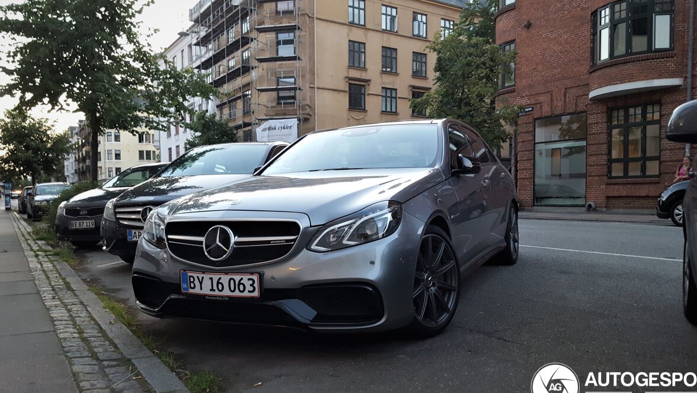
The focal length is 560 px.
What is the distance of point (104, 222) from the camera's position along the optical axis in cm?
694

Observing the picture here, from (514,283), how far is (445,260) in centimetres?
188

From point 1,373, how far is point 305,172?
2487 millimetres

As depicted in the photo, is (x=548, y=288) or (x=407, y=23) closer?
(x=548, y=288)

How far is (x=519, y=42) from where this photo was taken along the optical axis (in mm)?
23437

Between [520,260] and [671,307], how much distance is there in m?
2.55

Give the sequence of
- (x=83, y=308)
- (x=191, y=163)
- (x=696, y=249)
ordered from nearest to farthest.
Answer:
(x=696, y=249)
(x=83, y=308)
(x=191, y=163)

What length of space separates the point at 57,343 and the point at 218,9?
4679 cm

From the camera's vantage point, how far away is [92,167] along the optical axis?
1544cm

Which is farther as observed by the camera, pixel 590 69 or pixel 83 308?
pixel 590 69

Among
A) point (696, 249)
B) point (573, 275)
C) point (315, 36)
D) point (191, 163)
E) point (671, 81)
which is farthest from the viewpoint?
point (315, 36)

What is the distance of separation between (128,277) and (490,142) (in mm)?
17424

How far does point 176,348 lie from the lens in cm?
366

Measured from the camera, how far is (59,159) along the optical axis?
40.8 meters

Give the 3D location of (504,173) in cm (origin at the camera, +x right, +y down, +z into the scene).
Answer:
(173, -25, 625)

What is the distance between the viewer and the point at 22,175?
39932 millimetres

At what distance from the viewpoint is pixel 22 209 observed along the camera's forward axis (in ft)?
94.3

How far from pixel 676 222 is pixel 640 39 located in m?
8.06

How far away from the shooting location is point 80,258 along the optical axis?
28.3 feet

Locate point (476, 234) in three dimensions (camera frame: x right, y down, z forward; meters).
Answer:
(1.08, 0.32, 4.73)

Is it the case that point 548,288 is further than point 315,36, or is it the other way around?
point 315,36

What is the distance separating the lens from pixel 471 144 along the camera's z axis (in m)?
5.58

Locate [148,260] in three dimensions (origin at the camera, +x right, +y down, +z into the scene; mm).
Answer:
(-1309, 417, 3621)
